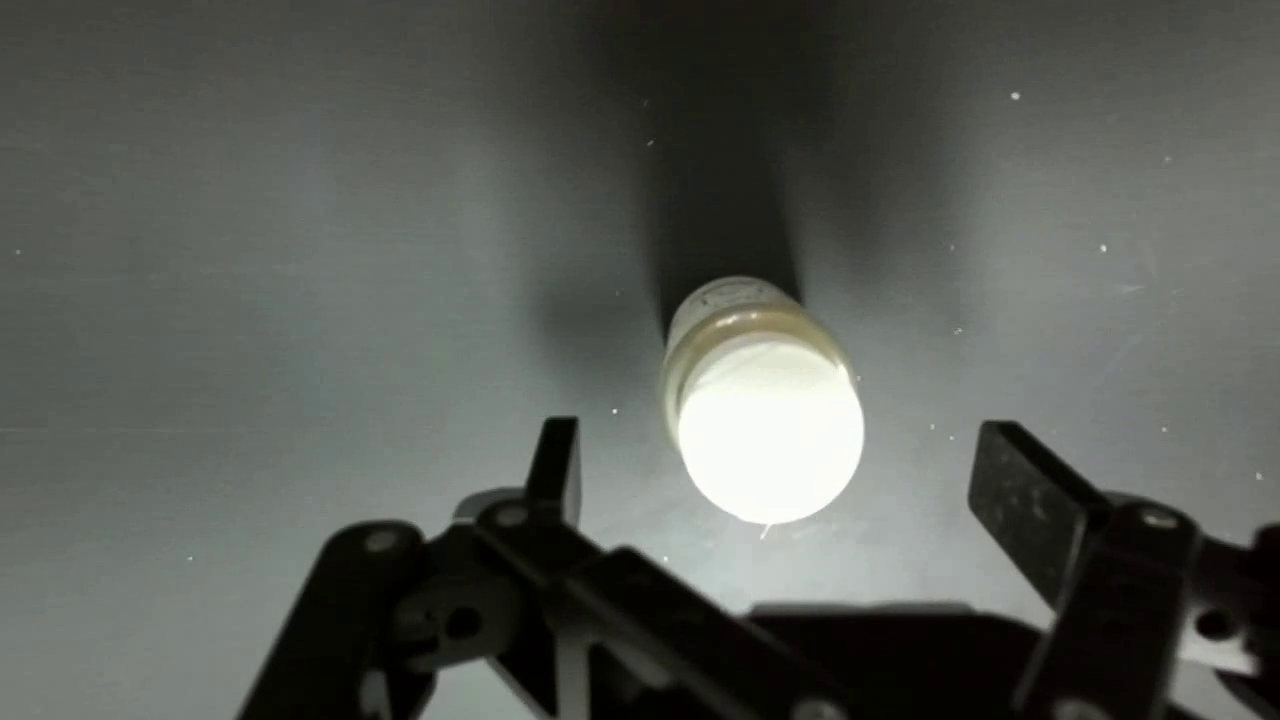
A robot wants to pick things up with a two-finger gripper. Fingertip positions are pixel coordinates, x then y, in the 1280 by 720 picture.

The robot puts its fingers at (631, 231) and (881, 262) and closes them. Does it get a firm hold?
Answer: No

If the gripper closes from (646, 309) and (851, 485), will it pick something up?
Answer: Yes

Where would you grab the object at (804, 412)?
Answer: [[634, 436], [873, 346]]

